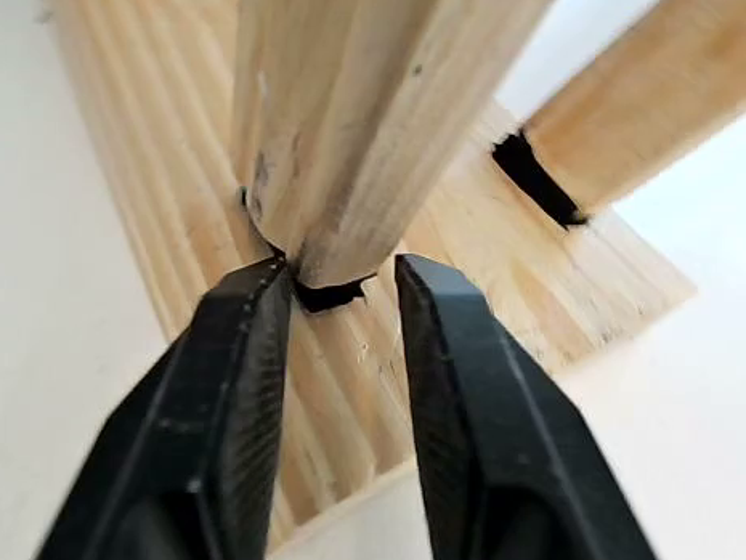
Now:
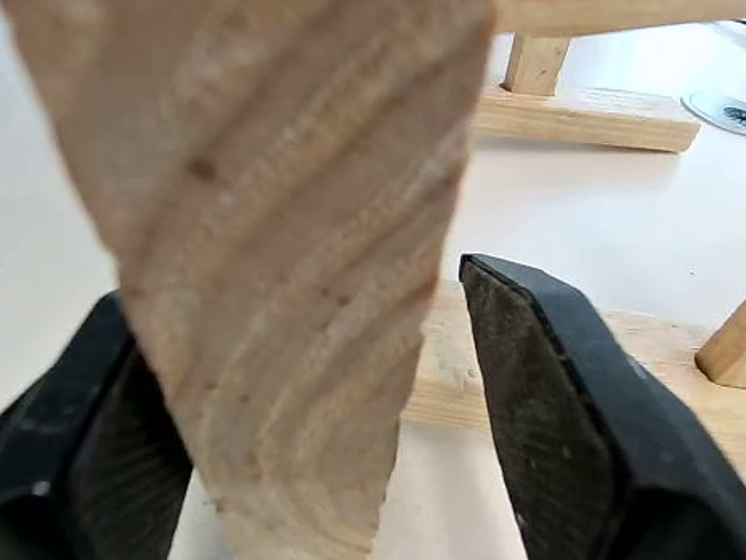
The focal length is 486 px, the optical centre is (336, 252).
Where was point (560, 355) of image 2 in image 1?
on the gripper
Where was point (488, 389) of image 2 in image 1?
on the gripper
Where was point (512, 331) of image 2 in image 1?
on the gripper
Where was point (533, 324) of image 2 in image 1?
on the gripper
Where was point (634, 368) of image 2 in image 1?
on the gripper
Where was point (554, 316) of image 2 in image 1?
on the gripper
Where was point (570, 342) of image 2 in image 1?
on the gripper
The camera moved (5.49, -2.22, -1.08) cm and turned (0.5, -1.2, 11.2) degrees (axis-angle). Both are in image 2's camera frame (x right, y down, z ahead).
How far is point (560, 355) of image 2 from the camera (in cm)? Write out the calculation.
Same point in image 1: it moves with the camera, so can't triangulate
Depth: about 6.2 cm
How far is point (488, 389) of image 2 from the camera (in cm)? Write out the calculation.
Same point in image 1: it moves with the camera, so can't triangulate
Depth: about 8.7 cm
